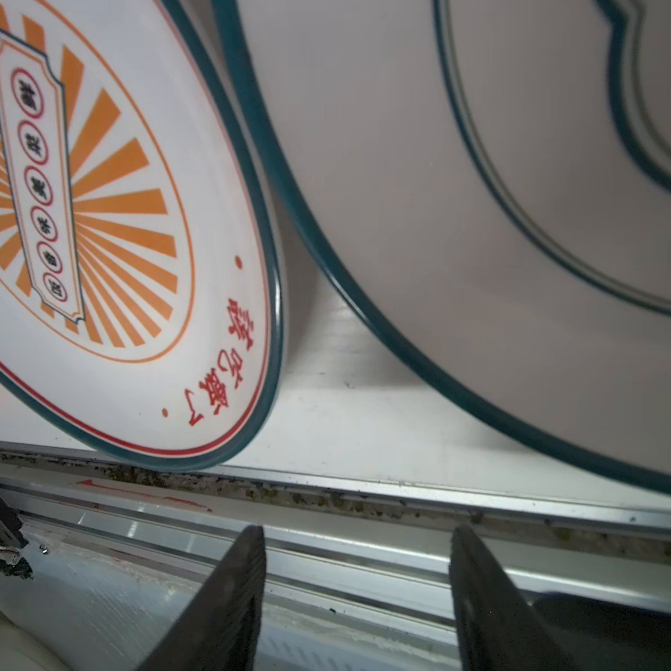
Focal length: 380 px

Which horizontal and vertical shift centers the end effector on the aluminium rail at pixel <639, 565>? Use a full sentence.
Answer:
In its own frame, the gripper should go toward the aluminium rail at pixel <639, 565> by 89 millimeters to the right and 29 millimeters down.
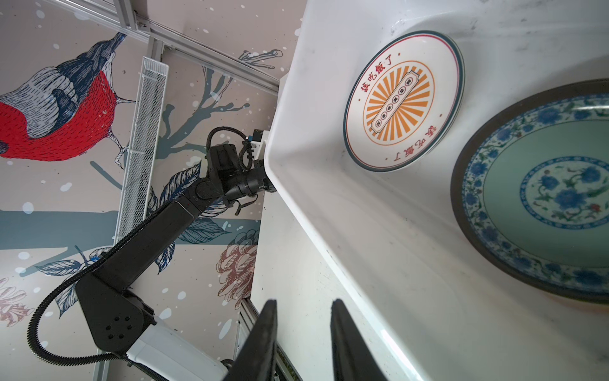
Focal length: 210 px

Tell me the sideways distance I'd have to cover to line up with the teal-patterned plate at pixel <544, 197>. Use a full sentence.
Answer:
For the fingers to line up with the teal-patterned plate at pixel <544, 197>, the hand should shift 205 millimeters to the right.
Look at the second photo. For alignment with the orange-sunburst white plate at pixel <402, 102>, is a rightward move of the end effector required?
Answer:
Yes
